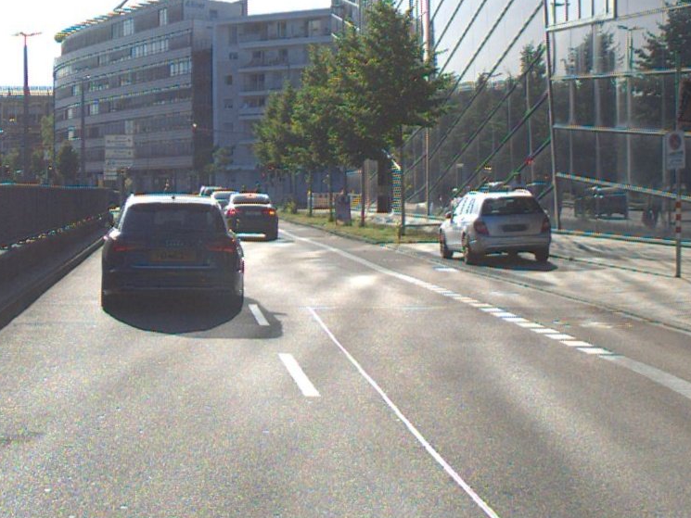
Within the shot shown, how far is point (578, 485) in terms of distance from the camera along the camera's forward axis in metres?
8.02

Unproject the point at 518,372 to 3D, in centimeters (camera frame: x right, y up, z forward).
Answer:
(144, -90, 1278)

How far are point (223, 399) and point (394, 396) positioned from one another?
1274 millimetres

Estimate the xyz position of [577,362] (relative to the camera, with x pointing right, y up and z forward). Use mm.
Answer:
(2023, -867, 13528)

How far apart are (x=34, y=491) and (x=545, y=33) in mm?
39820

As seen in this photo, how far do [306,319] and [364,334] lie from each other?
6.06ft

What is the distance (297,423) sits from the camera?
9.78 metres

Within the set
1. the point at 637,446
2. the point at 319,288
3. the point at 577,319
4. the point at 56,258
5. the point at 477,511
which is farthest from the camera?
the point at 56,258

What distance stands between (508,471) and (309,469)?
1083 millimetres

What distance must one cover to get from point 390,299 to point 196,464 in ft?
40.6

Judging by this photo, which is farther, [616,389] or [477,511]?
[616,389]

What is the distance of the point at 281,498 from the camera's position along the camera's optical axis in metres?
7.57

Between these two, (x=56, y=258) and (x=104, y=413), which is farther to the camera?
(x=56, y=258)

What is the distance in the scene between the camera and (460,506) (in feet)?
24.2

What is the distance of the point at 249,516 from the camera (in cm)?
707

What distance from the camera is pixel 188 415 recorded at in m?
9.98

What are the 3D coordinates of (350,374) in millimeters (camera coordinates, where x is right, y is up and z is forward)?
(32, -909, 12485)

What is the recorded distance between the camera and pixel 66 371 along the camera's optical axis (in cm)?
1205

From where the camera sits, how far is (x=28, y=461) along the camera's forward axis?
26.8 feet

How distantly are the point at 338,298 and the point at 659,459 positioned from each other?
460 inches

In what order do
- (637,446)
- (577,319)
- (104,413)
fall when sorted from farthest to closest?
(577,319), (104,413), (637,446)

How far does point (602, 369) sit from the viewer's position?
517 inches

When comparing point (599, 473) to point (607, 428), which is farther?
point (607, 428)
